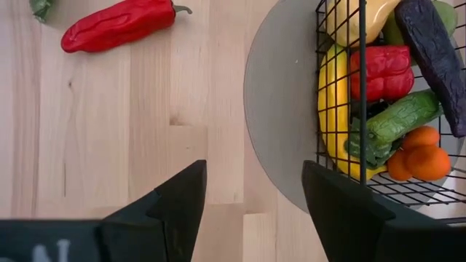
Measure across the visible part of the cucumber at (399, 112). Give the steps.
True size ≈ 3.2 cm
Edge pixels: (394, 102), (409, 130)
Apparent size = √((409 − 394)² + (130 − 102)²) = 32 px
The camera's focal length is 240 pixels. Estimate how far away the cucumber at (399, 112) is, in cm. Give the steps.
Depth = focal length × true size ÷ apparent size = 240 × 3.2 ÷ 32 = 24.0 cm
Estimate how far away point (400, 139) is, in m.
0.300
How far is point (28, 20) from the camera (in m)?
0.261
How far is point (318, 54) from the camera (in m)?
0.331
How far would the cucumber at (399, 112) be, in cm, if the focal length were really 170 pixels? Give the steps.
Depth = focal length × true size ÷ apparent size = 170 × 3.2 ÷ 32 = 17.0 cm
